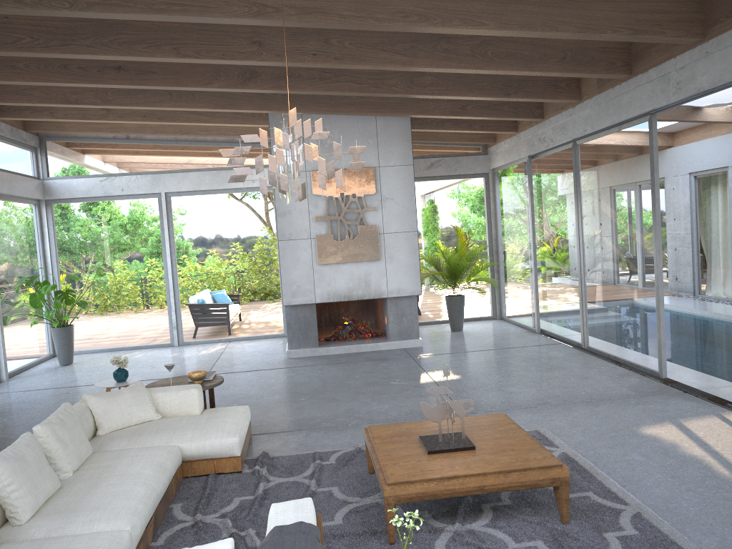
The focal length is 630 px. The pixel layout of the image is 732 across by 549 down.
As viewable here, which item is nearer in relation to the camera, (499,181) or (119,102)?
(119,102)

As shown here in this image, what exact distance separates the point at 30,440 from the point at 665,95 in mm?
5894

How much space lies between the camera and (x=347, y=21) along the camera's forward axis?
498 centimetres

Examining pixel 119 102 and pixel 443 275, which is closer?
pixel 119 102

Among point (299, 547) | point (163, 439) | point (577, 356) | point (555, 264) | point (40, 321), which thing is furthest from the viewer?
point (40, 321)

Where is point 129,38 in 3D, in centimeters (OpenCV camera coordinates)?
(-222, -221, 594)

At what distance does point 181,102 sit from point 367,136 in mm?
2597

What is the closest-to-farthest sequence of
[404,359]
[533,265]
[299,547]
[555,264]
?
1. [299,547]
2. [404,359]
3. [555,264]
4. [533,265]

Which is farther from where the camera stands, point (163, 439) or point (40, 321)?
point (40, 321)

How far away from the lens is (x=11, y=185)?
9551 mm

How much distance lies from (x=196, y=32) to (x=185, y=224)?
5483 mm

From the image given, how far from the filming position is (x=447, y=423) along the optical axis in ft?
13.3

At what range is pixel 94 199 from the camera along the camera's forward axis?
1085 centimetres

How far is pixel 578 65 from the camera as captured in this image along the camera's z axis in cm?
639

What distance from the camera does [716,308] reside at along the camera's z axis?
36.2 ft

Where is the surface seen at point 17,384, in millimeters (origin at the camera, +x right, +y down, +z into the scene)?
(-4747, 1505, 8636)

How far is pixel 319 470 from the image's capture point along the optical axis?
461 centimetres

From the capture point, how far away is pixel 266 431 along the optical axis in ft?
18.8

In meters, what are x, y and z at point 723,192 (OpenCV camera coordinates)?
(6.63, -1.52, 11.74)

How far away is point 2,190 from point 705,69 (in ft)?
29.7

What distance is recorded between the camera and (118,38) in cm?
593

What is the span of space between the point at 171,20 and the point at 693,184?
11.1 metres

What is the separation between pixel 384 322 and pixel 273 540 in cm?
745
